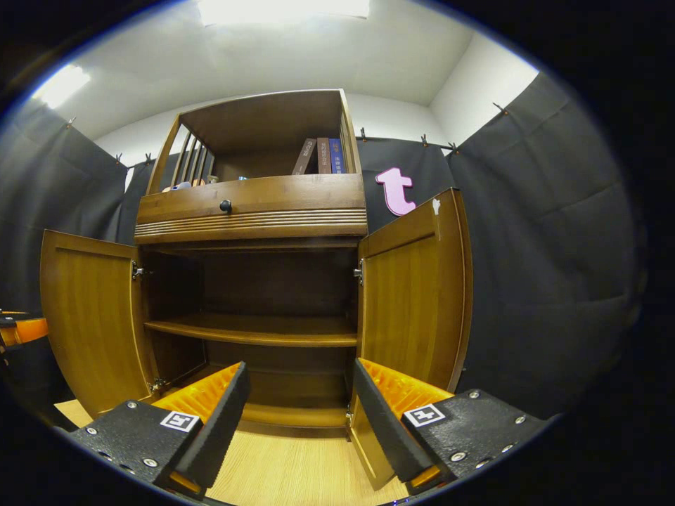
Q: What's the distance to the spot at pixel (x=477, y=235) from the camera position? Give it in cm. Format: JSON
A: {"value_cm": 86.6}
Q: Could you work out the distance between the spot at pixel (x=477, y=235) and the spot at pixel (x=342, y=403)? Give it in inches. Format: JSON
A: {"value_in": 35.3}
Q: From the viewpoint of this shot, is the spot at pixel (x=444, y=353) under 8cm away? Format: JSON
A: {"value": false}
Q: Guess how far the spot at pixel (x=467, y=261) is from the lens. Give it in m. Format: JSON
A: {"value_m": 0.150}
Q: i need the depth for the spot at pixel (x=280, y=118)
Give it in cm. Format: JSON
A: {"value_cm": 58.8}
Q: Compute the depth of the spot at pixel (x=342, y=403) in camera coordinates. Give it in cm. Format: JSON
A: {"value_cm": 50.1}
